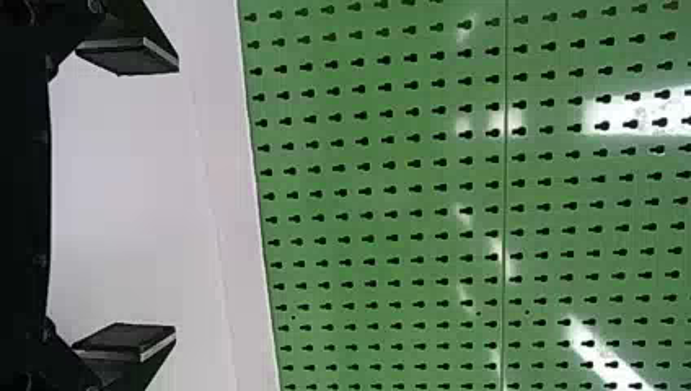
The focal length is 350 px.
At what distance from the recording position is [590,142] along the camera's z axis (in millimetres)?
598

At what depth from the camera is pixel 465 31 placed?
1.932 ft

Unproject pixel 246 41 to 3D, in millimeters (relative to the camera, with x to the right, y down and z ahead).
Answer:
(-174, -278, 622)

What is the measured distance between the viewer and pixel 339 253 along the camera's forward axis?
0.674 m

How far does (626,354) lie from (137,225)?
85.4 centimetres

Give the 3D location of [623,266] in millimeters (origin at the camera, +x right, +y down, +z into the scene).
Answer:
(502, 123, 628)

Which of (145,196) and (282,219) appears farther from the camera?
(282,219)

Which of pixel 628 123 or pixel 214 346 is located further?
pixel 628 123

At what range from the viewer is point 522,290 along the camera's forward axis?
0.654 meters

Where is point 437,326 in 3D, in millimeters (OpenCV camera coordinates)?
(181, 251, 683)

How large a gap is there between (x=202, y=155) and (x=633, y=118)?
0.704 meters

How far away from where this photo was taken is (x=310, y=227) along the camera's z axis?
2.199ft

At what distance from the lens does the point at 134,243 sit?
0.410 m

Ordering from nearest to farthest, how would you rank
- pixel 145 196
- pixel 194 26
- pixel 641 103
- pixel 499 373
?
pixel 145 196, pixel 194 26, pixel 641 103, pixel 499 373

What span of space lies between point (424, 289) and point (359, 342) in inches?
6.79

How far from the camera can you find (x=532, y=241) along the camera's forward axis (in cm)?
63.6

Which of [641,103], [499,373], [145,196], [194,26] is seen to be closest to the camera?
[145,196]

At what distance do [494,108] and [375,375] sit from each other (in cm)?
56.3

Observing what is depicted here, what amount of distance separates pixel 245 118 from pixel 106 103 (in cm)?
26.7

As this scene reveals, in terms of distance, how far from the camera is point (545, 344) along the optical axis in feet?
2.197

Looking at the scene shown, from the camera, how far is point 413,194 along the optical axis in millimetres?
641

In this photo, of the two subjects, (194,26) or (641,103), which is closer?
(194,26)

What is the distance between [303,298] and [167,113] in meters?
0.421
